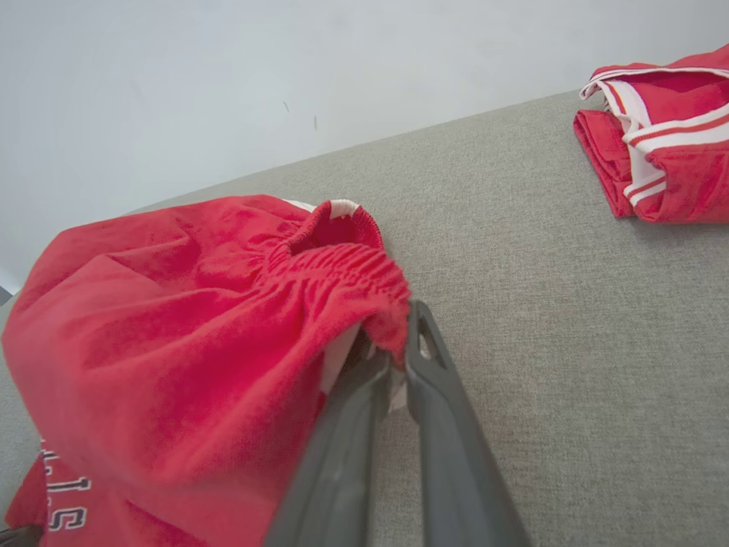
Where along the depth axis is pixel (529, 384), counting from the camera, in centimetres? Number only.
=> 14.7
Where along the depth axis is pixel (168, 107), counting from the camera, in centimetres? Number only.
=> 64.6
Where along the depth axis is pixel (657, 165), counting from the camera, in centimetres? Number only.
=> 14.9
